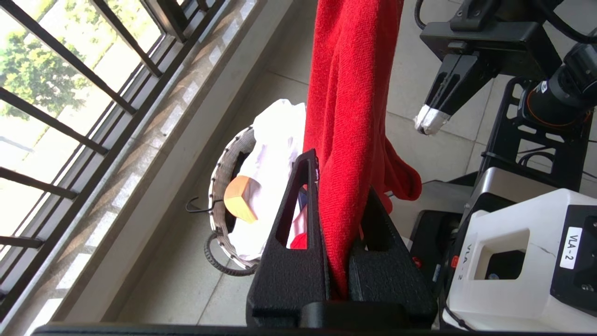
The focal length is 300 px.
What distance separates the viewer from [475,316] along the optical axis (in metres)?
0.424

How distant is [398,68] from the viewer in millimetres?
1218

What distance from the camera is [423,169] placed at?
1086 millimetres

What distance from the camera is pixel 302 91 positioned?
1245 mm

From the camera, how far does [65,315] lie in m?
0.812
